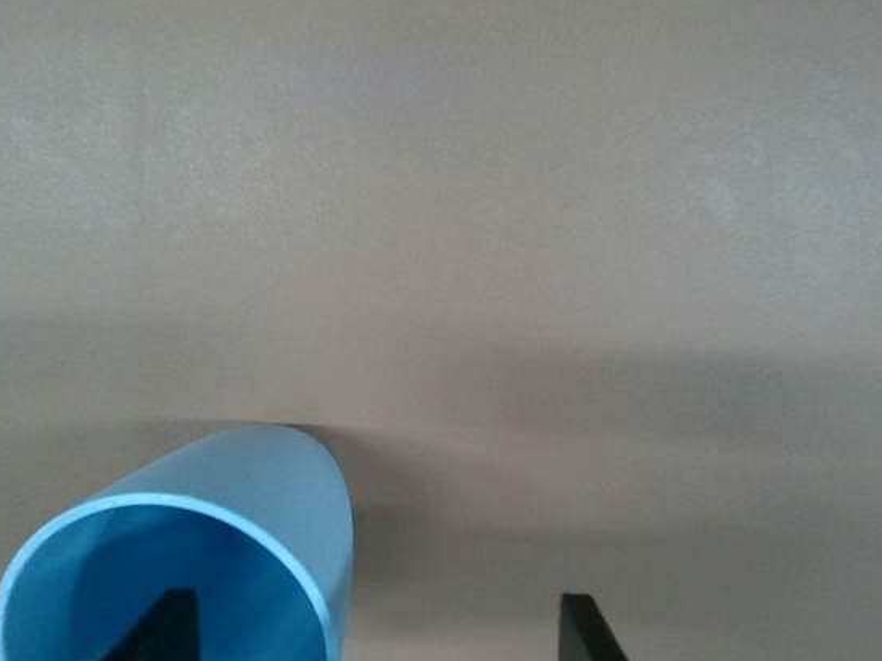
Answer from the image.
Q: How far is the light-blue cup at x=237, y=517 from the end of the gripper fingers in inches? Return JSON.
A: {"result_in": 2.0}
